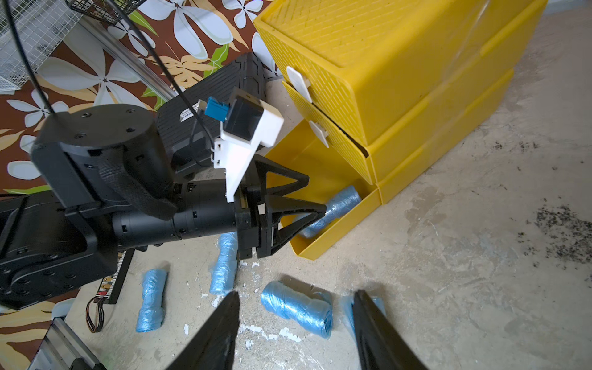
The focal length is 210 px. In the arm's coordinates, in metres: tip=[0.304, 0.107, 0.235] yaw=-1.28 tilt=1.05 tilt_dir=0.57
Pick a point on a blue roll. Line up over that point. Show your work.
Blue roll: at (150, 316)
Spot straight below the gripper: (370, 311)
Offset right in the image ≈ -0.400 m
Offset up in the image ≈ -0.012 m
Image right, in the arm's axes = (cos(yaw), sin(yaw)) = (cos(-1.28), sin(-1.28)) = (0.287, -0.958)
Image up, in the arm's axes = (-sin(yaw), cos(yaw)) = (0.958, 0.287)
Move = offset right · image right + offset up · image up = -0.400 · (0.287, -0.958) + (-0.012) · (0.958, 0.287) = (-0.126, 0.380) m
New position = tip + move = (0.304, 0.107) + (-0.126, 0.380) = (0.178, 0.487) m
Distance to move = √((-0.126)² + 0.380²) = 0.400 m
Lined up before the move (within 0.02 m)? 0.400 ≥ 0.02, so no
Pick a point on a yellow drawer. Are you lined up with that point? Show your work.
Yellow drawer: at (375, 53)
Spot straight below the gripper: (370, 311)
Offset right in the image ≈ 0.058 m
Offset up in the image ≈ 0.135 m
Image right, in the arm's axes = (cos(yaw), sin(yaw)) = (cos(-1.28), sin(-1.28)) = (0.287, -0.958)
Image up, in the arm's axes = (-sin(yaw), cos(yaw)) = (0.958, 0.287)
Move = offset right · image right + offset up · image up = 0.058 · (0.287, -0.958) + 0.135 · (0.958, 0.287) = (0.146, -0.017) m
New position = tip + move = (0.304, 0.107) + (0.146, -0.017) = (0.450, 0.090) m
Distance to move = √(0.146² + (-0.017)²) = 0.147 m
Lined up (within 0.02 m)? 0.147 ≥ 0.02, so no
